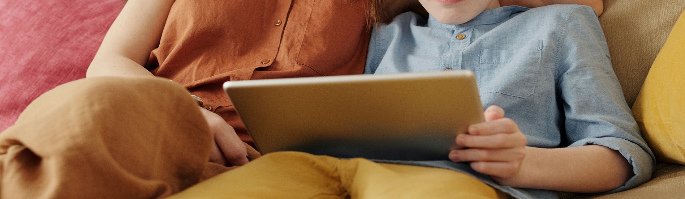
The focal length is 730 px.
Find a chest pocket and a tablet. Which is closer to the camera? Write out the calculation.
Chest pocket: at (510, 71), depth ≈ 84.5 cm
Tablet: at (359, 113), depth ≈ 66.3 cm
Compare the depths: 66.3 < 84.5
Closer: tablet
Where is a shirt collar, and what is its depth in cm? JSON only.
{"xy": [482, 18], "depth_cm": 94.5}
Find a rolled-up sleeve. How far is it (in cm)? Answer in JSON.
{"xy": [597, 97], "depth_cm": 80.9}
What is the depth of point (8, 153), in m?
0.594
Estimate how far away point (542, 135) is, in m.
0.826
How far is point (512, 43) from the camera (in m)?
0.900
